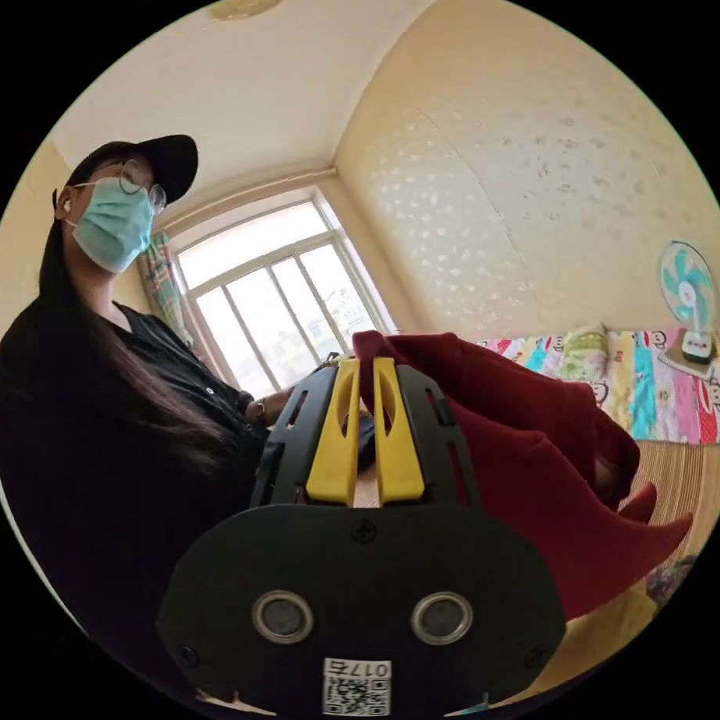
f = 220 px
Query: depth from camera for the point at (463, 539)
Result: 1.5 inches
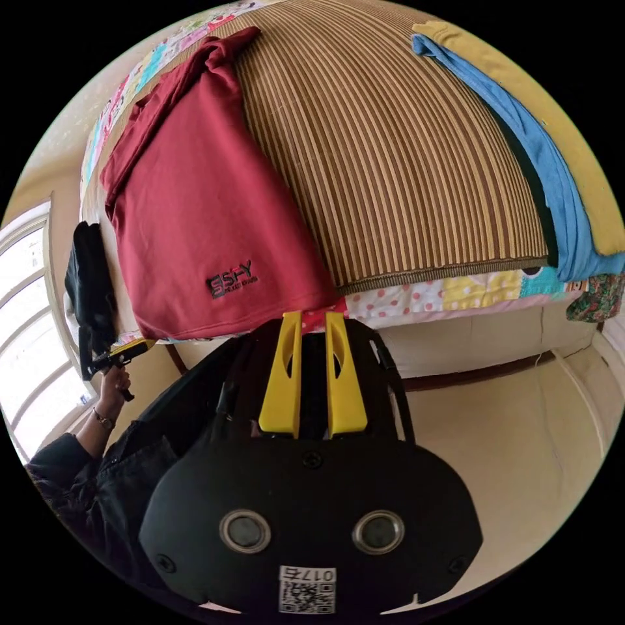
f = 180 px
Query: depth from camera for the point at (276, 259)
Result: 6.7 inches
